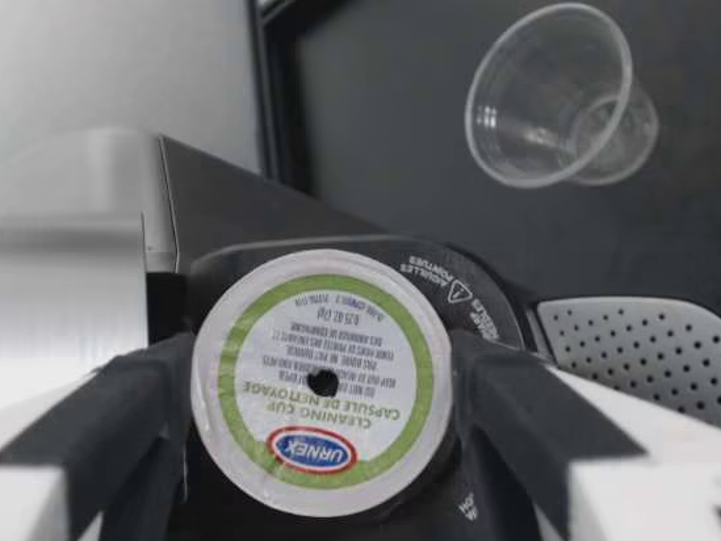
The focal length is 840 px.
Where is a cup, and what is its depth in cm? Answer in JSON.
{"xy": [558, 108], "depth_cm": 47.2}
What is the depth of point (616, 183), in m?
0.445
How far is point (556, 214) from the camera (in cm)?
47.0
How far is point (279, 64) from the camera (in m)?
0.656
